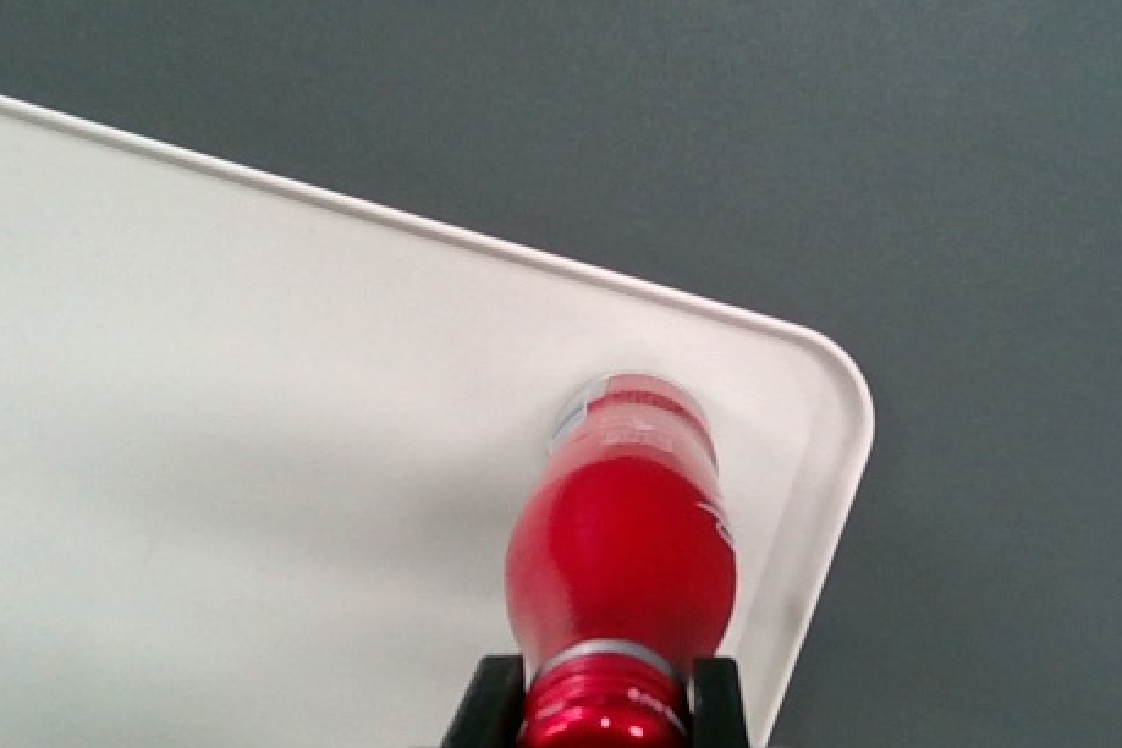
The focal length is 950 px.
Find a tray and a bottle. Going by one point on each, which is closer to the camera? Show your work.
Tray: at (206, 419), depth ≈ 31.2 cm
Bottle: at (619, 553), depth ≈ 17.6 cm
Comparison: 17.6 < 31.2
Closer: bottle
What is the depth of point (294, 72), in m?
0.293
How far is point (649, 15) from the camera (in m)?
0.290
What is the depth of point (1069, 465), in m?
0.319
